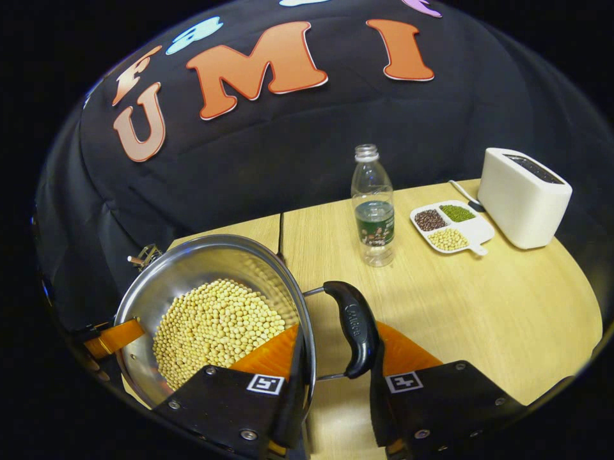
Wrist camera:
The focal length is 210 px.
Which of the pot @ 197,262 and the surface at 378,294 is at the front, depth-wise?
Options: the surface at 378,294 | the pot @ 197,262
Answer: the pot @ 197,262
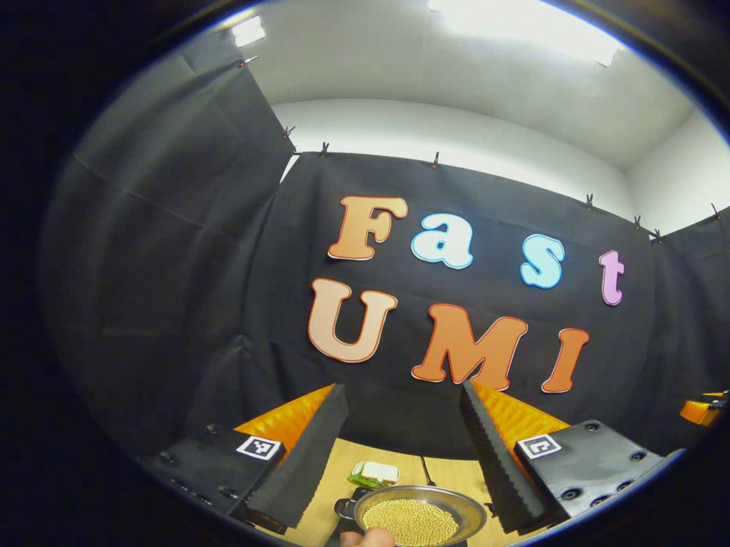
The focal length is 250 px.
Which of the surface at 368,196 and the surface at 196,214 is at the front, depth-wise?
Options: the surface at 368,196 | the surface at 196,214
Answer: the surface at 196,214
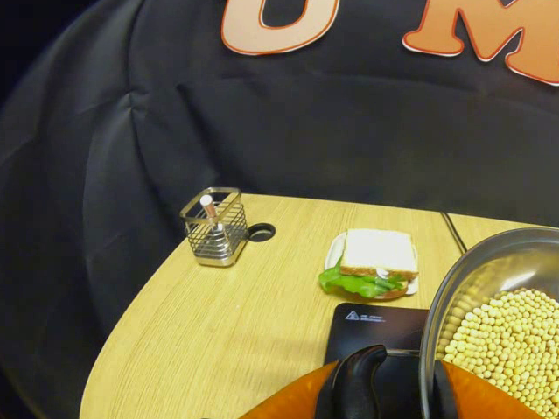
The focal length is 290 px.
Which of the black induction cooktop @ 374,325 and the surface at 206,174 is at the front, depth-wise?
Options: the surface at 206,174 | the black induction cooktop @ 374,325
Answer: the black induction cooktop @ 374,325
